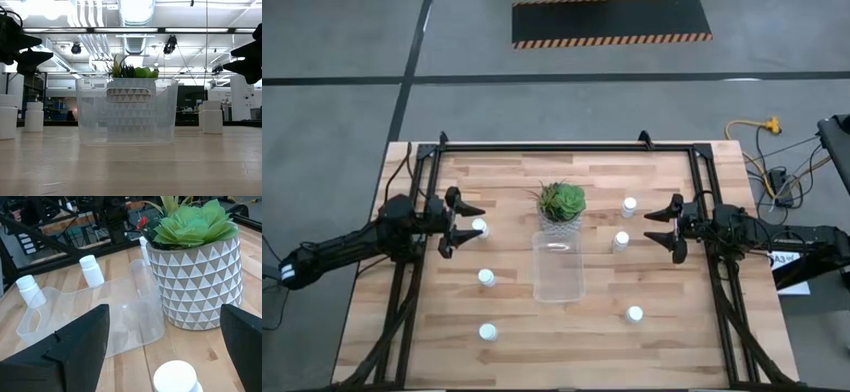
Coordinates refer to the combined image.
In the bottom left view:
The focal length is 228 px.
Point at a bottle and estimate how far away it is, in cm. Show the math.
Position in the image: (175, 383)
Edges: (153, 382), (199, 382)
Apparent size = 199 - 153 = 46 px
Real size ≈ 3.8 cm
Distance from the camera = focal length × real size / apparent size = 228 × 3.8 / 46 = 18.8 cm
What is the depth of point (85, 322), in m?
0.083
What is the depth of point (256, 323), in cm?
8.1
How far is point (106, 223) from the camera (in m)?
0.703
